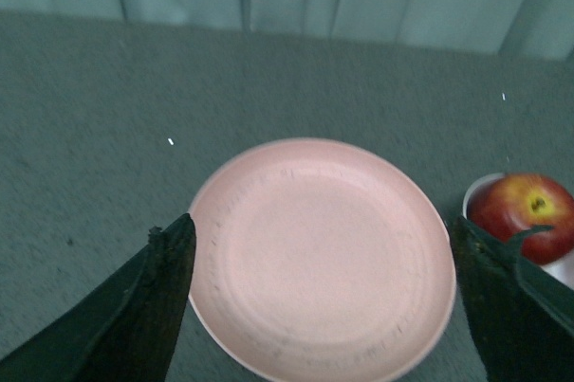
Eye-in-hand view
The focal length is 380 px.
In the gripper's frame, the salmon-pink plate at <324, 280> sits relative to its pointing line, up or down, at 18.1 cm down.
Seen from the wrist camera, the bowl at <570, 268> sits off the gripper axis vertically, at 18.5 cm down.
Seen from the wrist camera, the bowl at <570, 268> is offset from the fingertips by 24.6 cm to the right.
